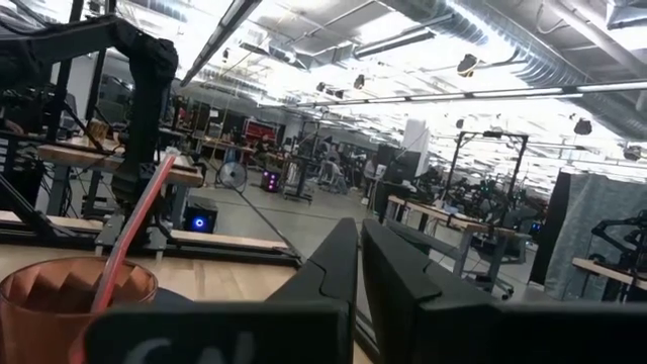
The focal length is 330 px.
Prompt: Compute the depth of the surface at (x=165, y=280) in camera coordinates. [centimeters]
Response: 60.7

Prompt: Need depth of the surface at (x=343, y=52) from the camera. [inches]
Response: 201.8

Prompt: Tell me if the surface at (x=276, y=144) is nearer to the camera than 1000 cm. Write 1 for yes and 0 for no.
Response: 1

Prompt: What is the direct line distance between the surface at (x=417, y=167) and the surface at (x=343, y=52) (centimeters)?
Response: 232.7

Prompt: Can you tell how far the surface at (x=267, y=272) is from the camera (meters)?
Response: 0.760

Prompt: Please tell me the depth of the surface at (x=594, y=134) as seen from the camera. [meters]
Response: 4.722

